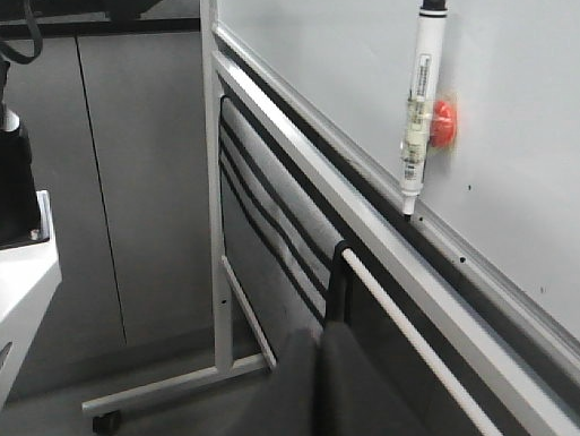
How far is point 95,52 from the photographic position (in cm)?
91.9

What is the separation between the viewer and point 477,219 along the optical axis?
323 mm

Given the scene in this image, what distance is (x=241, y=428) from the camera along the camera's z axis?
76 mm

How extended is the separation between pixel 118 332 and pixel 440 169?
3.498 ft

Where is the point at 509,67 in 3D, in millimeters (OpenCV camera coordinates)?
(112, -77, 279)

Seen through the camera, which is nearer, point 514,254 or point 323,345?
point 323,345

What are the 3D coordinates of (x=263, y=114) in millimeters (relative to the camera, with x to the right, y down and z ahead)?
(-30, -120, 646)

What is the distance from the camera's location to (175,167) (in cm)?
107.4

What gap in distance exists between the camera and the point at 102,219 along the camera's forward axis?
1.089 metres

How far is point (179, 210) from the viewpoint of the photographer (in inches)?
44.43

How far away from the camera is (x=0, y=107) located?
37.9cm

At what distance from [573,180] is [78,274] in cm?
105.9

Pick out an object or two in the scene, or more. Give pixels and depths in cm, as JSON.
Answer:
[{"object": "castor", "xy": [104, 422], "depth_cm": 120.9}]

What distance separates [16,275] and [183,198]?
0.667 m

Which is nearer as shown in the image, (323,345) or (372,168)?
(323,345)

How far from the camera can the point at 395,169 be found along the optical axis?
398mm

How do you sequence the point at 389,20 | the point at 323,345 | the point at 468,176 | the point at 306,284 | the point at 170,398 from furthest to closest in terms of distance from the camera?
the point at 170,398
the point at 306,284
the point at 389,20
the point at 468,176
the point at 323,345

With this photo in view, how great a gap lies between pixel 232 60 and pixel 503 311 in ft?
1.939
